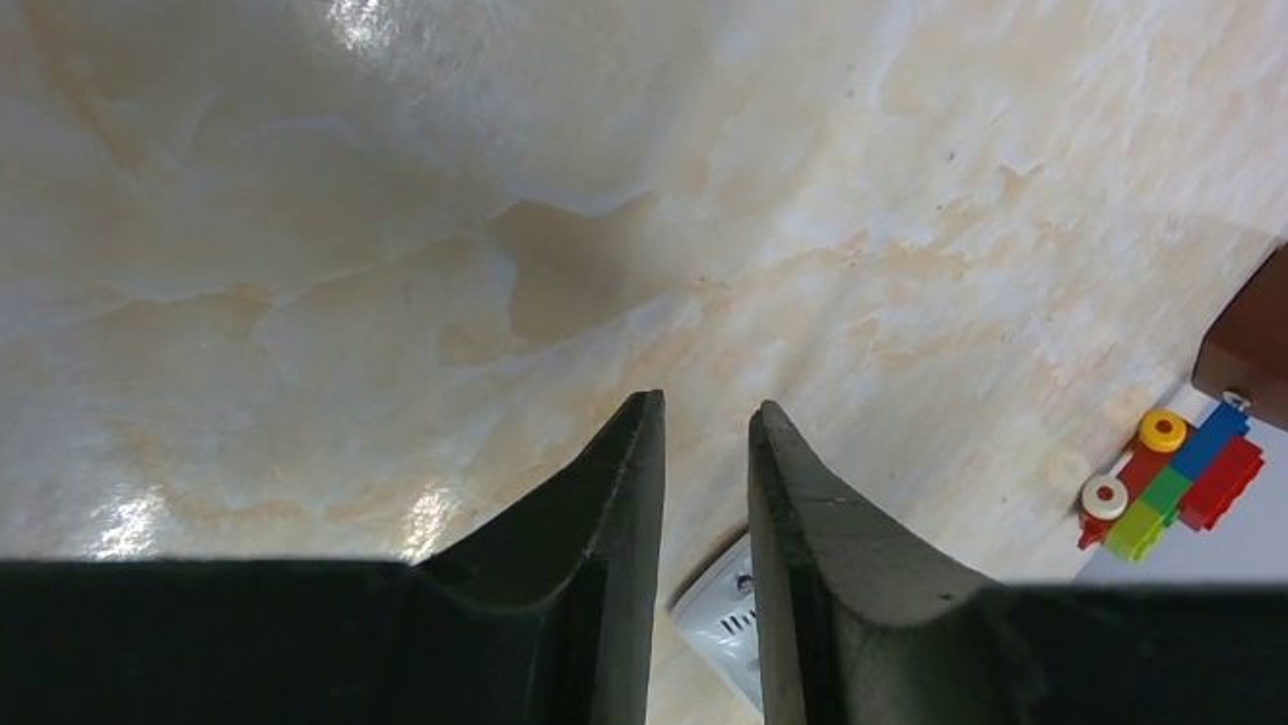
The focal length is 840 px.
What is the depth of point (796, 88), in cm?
15.4
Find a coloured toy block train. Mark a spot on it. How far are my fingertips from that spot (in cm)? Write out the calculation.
Where the fingertips would meet: at (700, 421), depth ≈ 14.9 cm
Coloured toy block train: at (1191, 468), depth ≈ 56.0 cm
Ahead = object depth - fingertip depth = 56.0 - 14.9 = 41.1 cm
Right of the fingertips ≈ 33.1 cm
Down from the fingertips ≈ 8.6 cm
Total distance = √(ahead² + right² + down²) = √(41.1² + 33.1² + 8.6²) = 53.5 cm
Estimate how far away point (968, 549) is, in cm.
44.3
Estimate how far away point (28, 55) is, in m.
0.079
